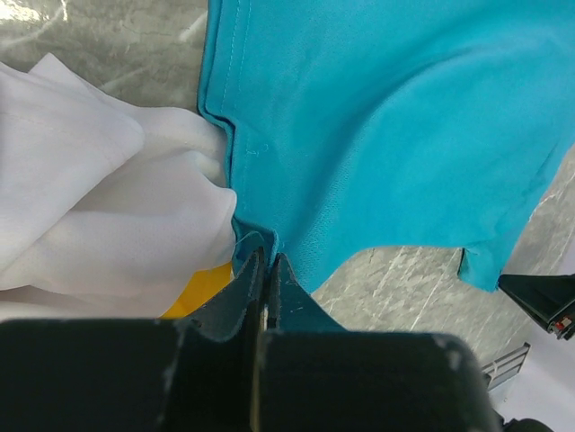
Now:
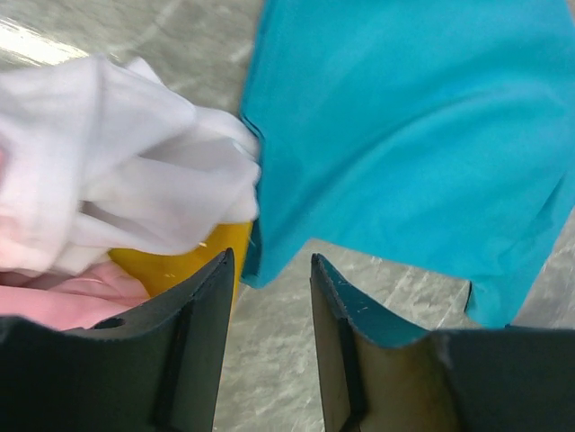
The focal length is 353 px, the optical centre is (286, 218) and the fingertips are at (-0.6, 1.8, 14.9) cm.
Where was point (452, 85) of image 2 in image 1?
[448, 37]
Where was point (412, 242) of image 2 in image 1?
[407, 221]
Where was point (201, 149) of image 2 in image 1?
[155, 176]
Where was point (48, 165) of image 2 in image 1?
out of view
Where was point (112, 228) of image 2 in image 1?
[48, 309]
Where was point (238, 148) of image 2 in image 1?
[202, 163]
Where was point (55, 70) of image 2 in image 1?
out of view
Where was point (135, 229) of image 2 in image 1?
[79, 306]
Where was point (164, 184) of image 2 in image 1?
[110, 246]
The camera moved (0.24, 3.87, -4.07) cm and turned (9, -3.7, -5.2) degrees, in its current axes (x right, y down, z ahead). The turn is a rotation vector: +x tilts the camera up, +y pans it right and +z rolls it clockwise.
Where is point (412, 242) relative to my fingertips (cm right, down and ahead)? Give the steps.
In image 1: (407, 221)
Lens distortion: small
With the camera's turn undone = (407, 221) rotated by (-9, 3.7, 5.2) degrees = (432, 290)
Shift in y = 290 - 242 = 48 px
Pixels from centre = 290 - 218 = 72 px
Depth = (focal length × move down - pixels from centre × move ahead) / shift = (353 × 3.87 - 72 × (-4.07)) / 48 = (1366.11 - (-293.04)) / 48 = 1659.15 / 48 = 34.6 cm
Right of the camera ≈ 12.5 cm
Down from the camera ≈ 2.4 cm
From the fingertips = (right, down, depth) - fingertips = (12.5, 2.4, 34.6) - (-0.6, 1.8, 14.9) = (13.1, 0.6, 19.7) cm
Is that point where the fingertips would close? no
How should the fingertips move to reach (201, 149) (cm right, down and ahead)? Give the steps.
In image 1: (155, 176)
Lens distortion: small
With the camera's turn undone = (155, 176) rotated by (-9, 3.7, 5.2) degrees = (183, 222)
Shift in y = 222 - 149 = 73 px
Pixels from centre = 222 - 218 = 4 px
Depth = (focal length × move down - pixels from centre × move ahead) / shift = (353 × 3.87 - 4 × (-4.07)) / 73 = (1366.11 - (-16.28)) / 73 = 1382.39 / 73 = 18.9 cm
Right of the camera = (x - centre x) × depth / focal length = (201 - 286) × 18.9 / 353 = -4.6 cm
Down from the camera = (y - centre y) × depth / focal length = (149 - 218) × 18.9 / 353 = -3.7 cm
From the fingertips = (right, down, depth) - fingertips = (-4.6, -3.7, 18.9) - (-0.6, 1.8, 14.9) = (-4.0, -5.5, 4.0) cm
Is that point where the fingertips would close? no
